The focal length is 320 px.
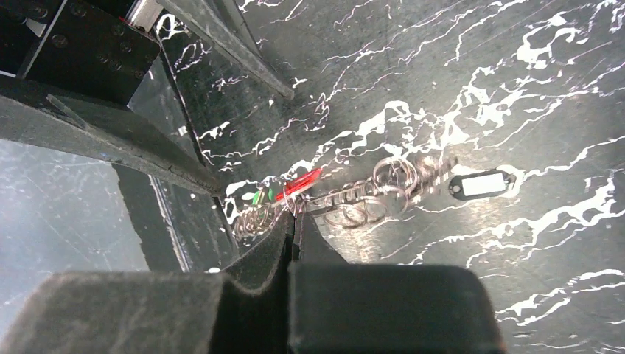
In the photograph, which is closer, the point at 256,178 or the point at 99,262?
the point at 256,178

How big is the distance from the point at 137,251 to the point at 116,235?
38 mm

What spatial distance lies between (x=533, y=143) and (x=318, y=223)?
0.20 meters

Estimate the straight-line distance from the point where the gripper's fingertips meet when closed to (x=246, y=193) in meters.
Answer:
0.20

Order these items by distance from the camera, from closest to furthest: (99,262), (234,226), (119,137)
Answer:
(119,137) → (234,226) → (99,262)

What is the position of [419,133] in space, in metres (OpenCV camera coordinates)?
(0.093, -0.042, 0.281)

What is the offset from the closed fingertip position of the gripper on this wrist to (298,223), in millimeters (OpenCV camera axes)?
(2, -1, -26)

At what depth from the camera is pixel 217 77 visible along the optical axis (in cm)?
34.0

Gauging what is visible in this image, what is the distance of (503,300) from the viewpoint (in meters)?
0.27

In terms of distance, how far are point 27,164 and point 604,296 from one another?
26.27 inches

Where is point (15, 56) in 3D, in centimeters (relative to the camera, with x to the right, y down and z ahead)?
(-12.5, -5.2, 13.3)

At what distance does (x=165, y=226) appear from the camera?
37.2cm

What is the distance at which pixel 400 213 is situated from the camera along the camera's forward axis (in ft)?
0.95

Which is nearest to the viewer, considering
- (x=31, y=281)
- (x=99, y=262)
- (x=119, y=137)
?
(x=119, y=137)

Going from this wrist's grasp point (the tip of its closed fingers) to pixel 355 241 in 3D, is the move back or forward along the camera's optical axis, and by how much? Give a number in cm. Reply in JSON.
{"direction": "forward", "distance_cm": 15.6}

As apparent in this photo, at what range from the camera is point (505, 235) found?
26.5 cm

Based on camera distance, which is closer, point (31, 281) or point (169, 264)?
point (169, 264)

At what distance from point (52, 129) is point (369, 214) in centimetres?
24.1

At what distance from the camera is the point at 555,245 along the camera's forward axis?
25.5 cm

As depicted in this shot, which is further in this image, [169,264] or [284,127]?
[169,264]

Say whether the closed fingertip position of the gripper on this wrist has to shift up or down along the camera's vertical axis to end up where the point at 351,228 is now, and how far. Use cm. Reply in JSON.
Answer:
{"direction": "down", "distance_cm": 2.9}

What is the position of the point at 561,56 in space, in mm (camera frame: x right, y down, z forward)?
(194, -96, 246)

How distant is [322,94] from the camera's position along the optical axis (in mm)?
306

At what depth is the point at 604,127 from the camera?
24.0 cm

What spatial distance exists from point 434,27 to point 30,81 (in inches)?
10.91

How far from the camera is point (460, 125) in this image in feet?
0.89

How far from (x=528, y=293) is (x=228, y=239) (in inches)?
11.30
